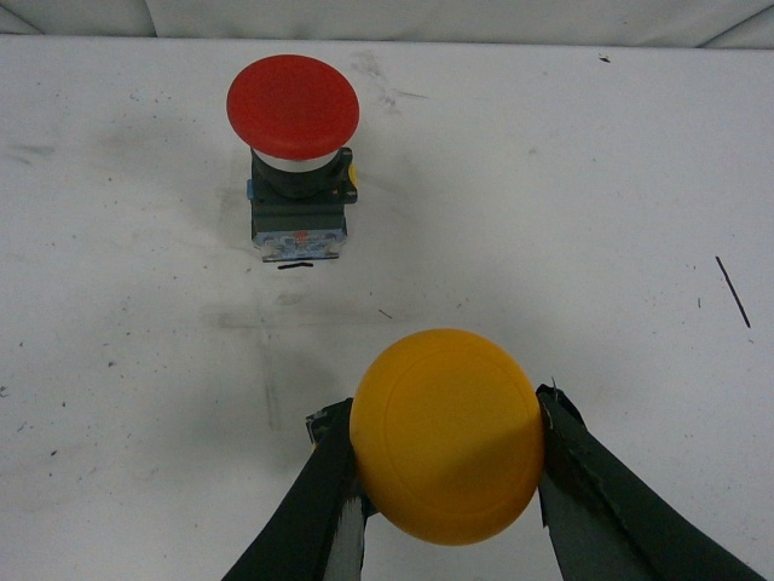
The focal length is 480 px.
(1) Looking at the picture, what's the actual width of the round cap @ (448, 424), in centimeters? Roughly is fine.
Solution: 3 centimeters
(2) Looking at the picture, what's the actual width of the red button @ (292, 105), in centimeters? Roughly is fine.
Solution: 4 centimeters
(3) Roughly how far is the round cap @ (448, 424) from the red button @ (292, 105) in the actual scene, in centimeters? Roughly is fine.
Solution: 11 centimeters
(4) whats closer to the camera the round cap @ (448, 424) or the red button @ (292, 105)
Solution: the round cap
